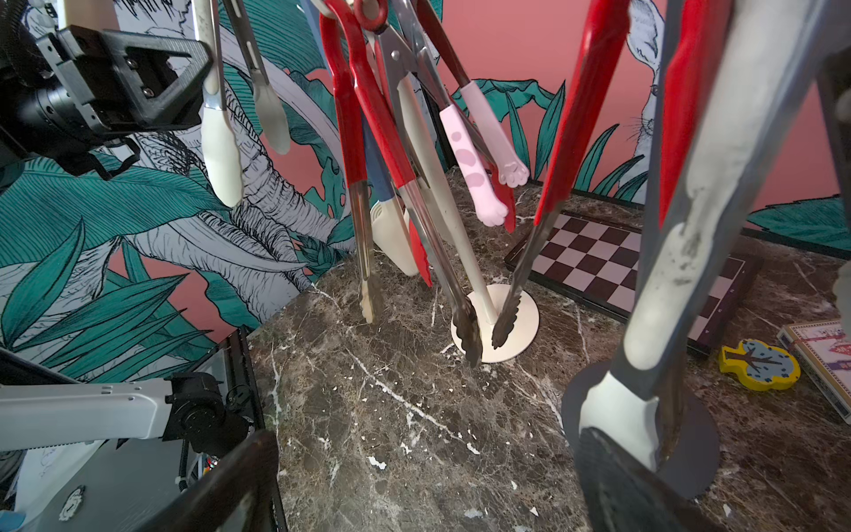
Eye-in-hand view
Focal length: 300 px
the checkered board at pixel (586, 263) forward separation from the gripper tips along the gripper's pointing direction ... 35 cm
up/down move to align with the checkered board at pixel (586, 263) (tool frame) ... 10 cm down
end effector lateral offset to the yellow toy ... 35 cm to the right
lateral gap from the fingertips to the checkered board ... 25 cm to the right
